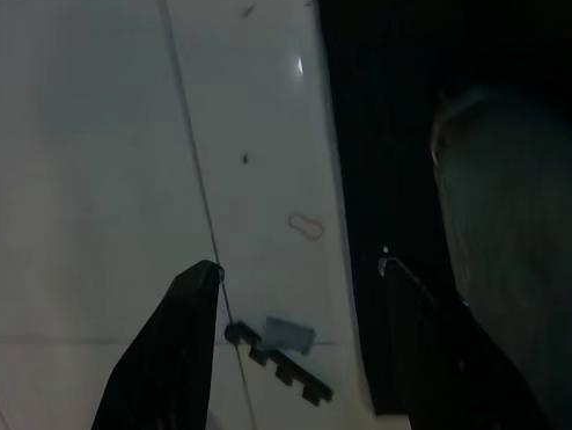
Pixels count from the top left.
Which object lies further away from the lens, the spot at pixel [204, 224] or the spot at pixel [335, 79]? the spot at pixel [204, 224]
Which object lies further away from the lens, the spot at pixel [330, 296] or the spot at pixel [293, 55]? the spot at pixel [330, 296]
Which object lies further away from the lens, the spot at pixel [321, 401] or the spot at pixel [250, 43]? the spot at pixel [321, 401]
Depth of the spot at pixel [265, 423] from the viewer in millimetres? 835 millimeters
